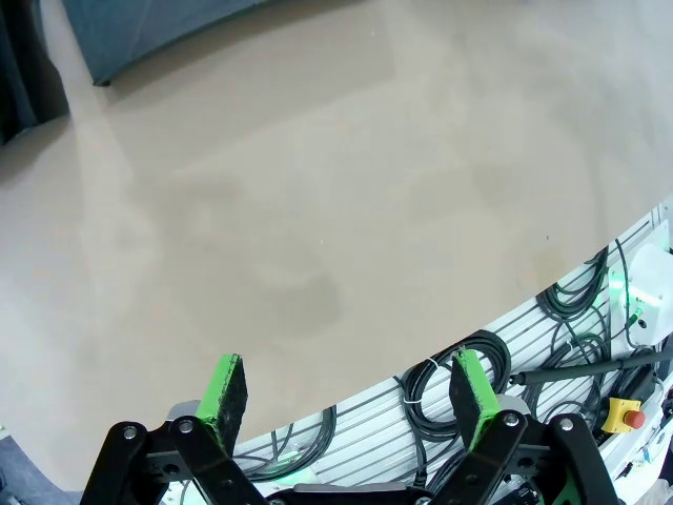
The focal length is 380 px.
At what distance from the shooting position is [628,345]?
23.57 inches

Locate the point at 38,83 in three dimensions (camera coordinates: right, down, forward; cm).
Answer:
(-21.1, -12.3, 18.8)

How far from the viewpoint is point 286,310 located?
297 millimetres

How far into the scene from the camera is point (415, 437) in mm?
516

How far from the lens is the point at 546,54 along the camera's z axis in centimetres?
29.9

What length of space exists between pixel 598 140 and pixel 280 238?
1.155 feet

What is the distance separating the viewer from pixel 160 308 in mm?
275

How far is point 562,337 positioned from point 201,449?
25.09 inches

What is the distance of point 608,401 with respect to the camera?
617 millimetres

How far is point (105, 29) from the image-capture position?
167 millimetres

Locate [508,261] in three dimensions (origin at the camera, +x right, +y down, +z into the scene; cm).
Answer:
(16.2, 0.4, 33.3)

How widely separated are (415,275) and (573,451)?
24.2 cm

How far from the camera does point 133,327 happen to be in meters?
0.273

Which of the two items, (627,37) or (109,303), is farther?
(627,37)

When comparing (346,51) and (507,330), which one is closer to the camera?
(346,51)

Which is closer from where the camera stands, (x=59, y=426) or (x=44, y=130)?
(x=44, y=130)

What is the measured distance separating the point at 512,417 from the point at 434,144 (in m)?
0.247

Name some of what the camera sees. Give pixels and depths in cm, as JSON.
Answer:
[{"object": "black stand", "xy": [159, 31], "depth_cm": 17.9}]
